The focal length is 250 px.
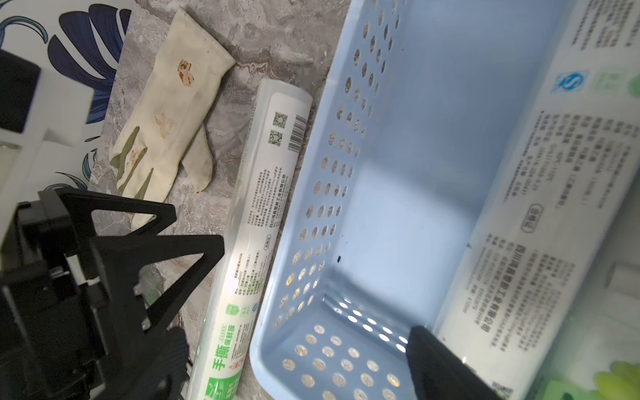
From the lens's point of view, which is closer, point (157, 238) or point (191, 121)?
point (157, 238)

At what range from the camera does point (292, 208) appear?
0.506 feet

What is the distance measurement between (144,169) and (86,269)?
0.268m

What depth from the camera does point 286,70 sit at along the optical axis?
0.244 metres

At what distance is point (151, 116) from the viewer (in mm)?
331

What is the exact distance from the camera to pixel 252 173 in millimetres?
210

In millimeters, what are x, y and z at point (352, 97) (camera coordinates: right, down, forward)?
(20, -62, 165)

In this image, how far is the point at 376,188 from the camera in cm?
21.0

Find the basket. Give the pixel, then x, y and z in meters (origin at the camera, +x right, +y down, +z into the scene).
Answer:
(418, 134), at (0.074, -0.047, 0.197)

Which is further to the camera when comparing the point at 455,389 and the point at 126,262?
the point at 126,262

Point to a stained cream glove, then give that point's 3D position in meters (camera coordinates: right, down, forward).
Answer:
[168, 126], at (-0.193, -0.087, 0.308)

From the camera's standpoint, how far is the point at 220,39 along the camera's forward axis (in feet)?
0.920

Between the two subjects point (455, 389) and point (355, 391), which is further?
point (355, 391)

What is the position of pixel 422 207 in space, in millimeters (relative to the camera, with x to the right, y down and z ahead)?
(76, 5, 195)

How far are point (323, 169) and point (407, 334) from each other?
0.134 m

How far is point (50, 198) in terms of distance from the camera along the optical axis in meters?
0.136

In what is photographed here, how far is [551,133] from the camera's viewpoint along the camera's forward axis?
13.0 cm

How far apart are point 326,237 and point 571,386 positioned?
0.146m

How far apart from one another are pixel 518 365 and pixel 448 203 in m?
0.093
